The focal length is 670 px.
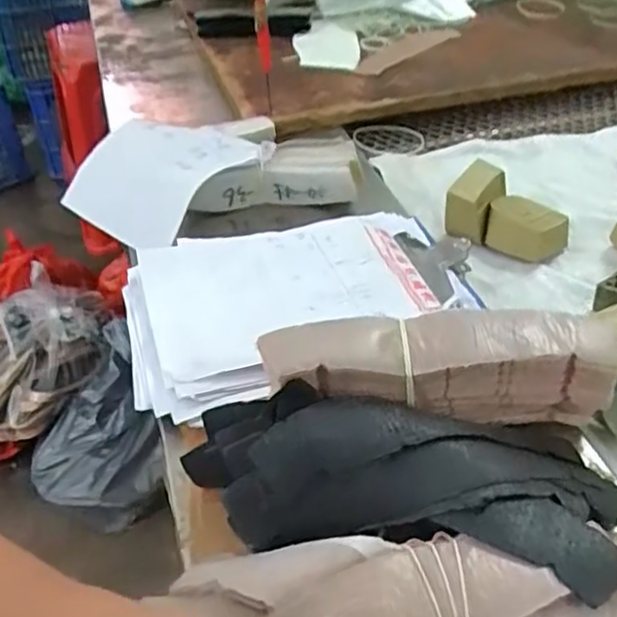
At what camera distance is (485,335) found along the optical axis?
0.35 meters

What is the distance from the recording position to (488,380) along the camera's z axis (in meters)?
0.35

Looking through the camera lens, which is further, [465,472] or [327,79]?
[327,79]

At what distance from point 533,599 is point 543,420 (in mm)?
127

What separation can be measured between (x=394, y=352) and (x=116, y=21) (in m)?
0.88

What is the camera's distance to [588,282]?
0.53 metres

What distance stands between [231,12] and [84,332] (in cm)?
63.8

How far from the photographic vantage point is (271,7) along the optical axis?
0.90 meters

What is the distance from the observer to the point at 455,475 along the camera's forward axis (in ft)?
1.04

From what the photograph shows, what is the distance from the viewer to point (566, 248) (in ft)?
1.84

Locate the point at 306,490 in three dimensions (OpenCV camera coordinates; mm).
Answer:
(-1, 89, 333)

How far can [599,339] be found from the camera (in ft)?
1.16

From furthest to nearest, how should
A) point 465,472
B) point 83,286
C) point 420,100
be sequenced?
1. point 83,286
2. point 420,100
3. point 465,472

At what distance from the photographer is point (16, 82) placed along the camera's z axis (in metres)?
1.96

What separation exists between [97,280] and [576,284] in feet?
3.72

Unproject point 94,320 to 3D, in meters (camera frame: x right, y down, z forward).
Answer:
(-0.399, 0.023, 1.248)

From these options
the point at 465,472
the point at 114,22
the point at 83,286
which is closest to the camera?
the point at 465,472

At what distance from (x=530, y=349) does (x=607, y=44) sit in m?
0.63

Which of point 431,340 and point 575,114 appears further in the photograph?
point 575,114

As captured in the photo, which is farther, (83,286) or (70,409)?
(83,286)

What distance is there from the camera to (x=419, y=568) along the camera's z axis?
0.29 metres

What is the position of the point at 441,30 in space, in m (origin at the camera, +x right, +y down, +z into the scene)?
(0.168, -0.350, 0.849)

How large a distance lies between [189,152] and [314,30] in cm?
38.7
